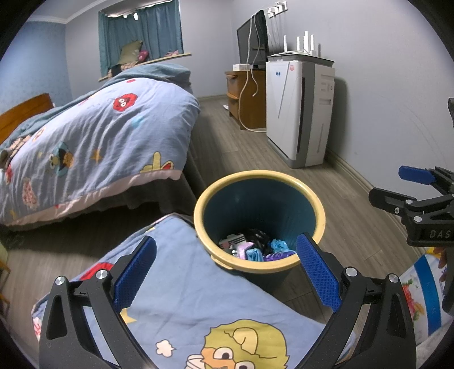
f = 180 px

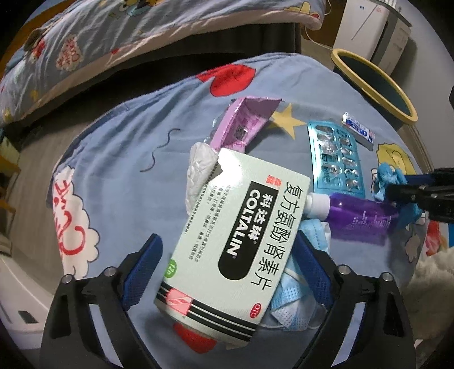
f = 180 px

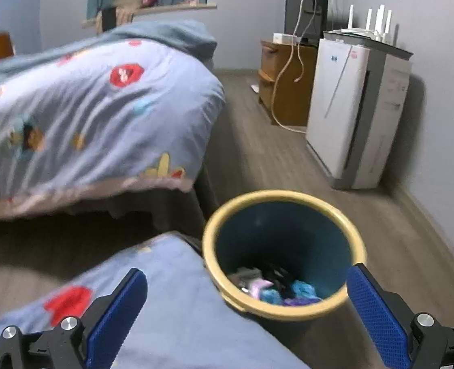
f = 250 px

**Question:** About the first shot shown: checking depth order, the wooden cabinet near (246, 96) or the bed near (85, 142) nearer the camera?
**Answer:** The bed

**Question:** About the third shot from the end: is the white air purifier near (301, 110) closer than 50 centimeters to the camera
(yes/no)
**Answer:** No

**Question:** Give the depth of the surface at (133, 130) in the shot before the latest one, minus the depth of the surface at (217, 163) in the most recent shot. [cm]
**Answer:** -91.5 centimeters

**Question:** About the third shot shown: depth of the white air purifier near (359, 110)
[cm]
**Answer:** Approx. 74.4 centimeters

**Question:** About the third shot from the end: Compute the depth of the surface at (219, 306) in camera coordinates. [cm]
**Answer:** Approx. 21.7 centimeters

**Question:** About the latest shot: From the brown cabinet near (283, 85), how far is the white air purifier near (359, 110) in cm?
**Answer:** Approx. 64.4 centimeters

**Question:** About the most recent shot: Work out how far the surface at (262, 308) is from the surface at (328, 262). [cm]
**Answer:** Approx. 22.9 centimeters

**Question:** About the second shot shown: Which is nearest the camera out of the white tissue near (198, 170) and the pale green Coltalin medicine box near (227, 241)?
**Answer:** The pale green Coltalin medicine box

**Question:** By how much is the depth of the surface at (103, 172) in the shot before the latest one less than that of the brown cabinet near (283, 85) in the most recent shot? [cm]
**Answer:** 114.7 centimeters

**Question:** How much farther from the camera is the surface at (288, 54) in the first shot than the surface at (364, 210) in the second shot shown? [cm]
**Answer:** 49.2 centimeters

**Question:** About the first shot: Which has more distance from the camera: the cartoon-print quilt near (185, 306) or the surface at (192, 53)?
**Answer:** The surface at (192, 53)

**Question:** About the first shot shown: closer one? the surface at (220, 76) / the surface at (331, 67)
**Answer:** The surface at (331, 67)

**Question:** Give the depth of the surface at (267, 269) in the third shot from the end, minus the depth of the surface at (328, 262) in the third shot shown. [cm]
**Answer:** -21.3 centimeters

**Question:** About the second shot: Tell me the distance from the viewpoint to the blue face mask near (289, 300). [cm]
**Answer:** Approx. 9.7 centimeters

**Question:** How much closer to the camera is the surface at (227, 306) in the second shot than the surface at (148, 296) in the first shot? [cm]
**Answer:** 13.9 centimeters

